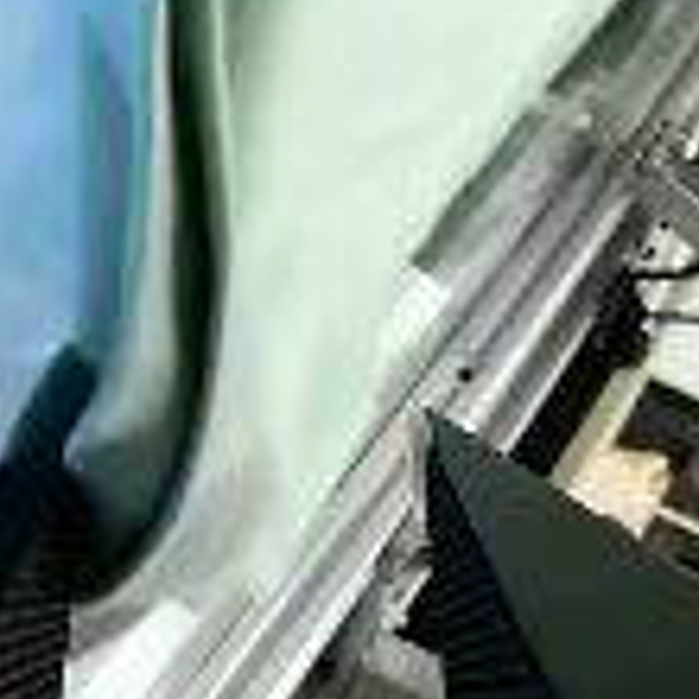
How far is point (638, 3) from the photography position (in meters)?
0.602

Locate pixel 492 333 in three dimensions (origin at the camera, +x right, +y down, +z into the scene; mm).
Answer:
(47, -5, 506)

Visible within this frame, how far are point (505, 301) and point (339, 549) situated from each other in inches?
4.82

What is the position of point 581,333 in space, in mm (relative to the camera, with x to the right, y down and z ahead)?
(104, -7, 696)

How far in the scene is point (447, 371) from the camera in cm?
48.5

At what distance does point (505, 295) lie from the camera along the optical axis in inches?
20.27

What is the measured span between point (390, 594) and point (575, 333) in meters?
0.264

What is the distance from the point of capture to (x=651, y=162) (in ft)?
1.894

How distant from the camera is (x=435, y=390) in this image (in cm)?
47.8

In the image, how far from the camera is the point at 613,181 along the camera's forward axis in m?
0.570

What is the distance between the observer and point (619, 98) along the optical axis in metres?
0.574

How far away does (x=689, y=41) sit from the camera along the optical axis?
0.629 metres

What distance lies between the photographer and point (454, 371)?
0.487 m

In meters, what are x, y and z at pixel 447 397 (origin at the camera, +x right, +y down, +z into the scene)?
(0.030, 0.015, 0.481)
